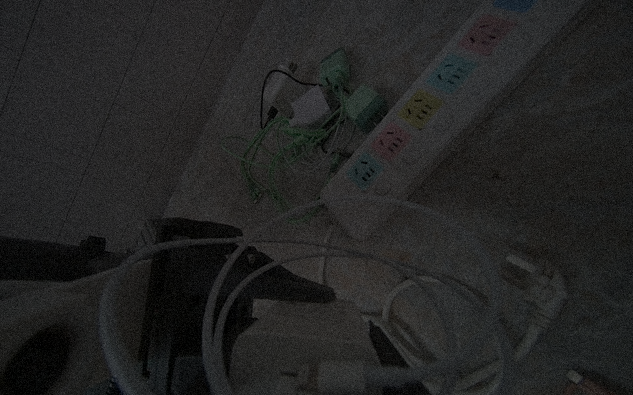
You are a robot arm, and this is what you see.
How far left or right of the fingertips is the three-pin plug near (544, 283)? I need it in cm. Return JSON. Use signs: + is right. {"right_cm": 18}
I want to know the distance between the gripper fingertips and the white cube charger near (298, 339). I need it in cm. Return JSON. {"value_cm": 2}
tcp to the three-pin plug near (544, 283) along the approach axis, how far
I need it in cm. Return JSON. {"value_cm": 6}
